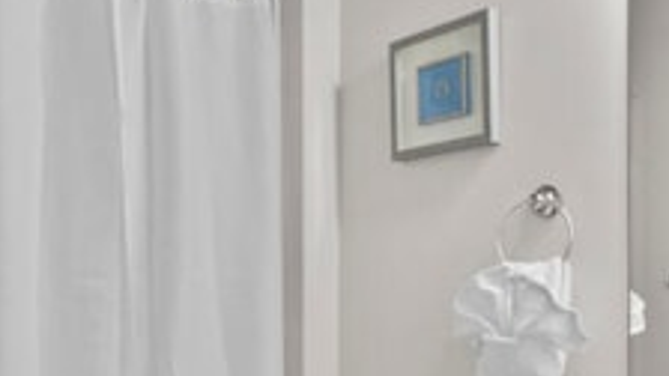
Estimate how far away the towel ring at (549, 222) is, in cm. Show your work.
Edges: (495, 234), (575, 234)
Actual size ≈ 14.2 cm
Size in pixels = 575 - 495 = 80 px
Focal length ≈ 800 px
Distance = focal length · actual size / size in pixels = 800 · 14.2 / 80 = 142.0 cm
